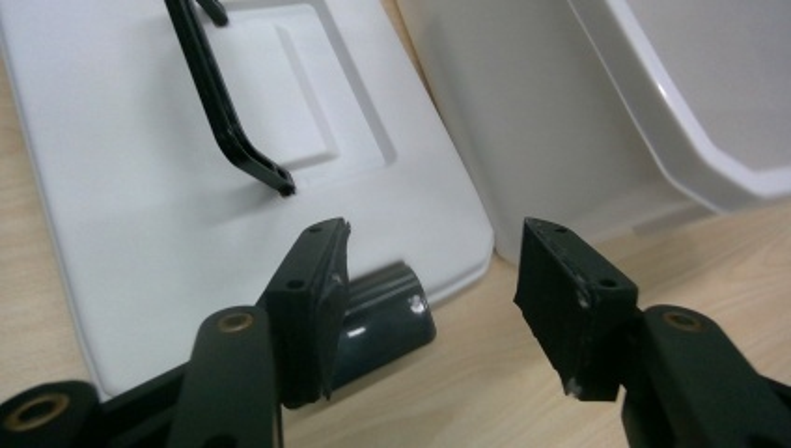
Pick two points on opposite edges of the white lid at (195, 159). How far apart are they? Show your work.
Actual span ≈ 17.6 cm
Edge pixels: (45, 201), (427, 96)
Span in the image = √((427 − 45)² + (201 − 96)²) = 396 px
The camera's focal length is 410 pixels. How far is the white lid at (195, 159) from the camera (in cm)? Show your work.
Distance = focal length × actual span / span in the image = 410 × 17.6 / 396 = 18.2 cm
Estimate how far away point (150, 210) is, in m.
0.162
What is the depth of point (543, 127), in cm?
16.7
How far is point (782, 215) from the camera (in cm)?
31.2
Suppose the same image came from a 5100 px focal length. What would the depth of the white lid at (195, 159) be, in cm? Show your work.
Distance = focal length × actual span / span in the image = 5100 × 17.6 / 396 = 226.7 cm
